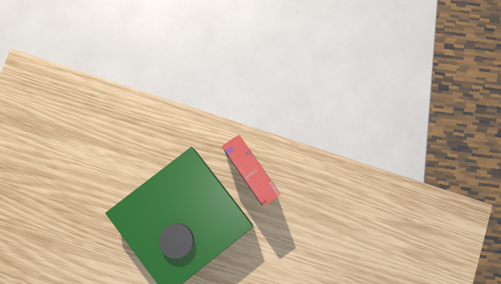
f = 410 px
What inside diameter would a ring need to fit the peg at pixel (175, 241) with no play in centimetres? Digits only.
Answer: 3.4
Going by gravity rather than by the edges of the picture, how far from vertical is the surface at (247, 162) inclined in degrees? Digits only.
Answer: 90
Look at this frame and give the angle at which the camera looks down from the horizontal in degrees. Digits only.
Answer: 83
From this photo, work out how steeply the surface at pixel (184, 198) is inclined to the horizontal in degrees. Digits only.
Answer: 0
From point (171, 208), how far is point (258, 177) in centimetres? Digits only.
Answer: 9.7
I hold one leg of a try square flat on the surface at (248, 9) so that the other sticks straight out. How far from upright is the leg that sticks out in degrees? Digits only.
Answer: 0
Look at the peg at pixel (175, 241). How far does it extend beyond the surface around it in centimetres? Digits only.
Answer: 0.9
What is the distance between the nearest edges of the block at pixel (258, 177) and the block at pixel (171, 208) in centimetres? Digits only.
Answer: 2.1
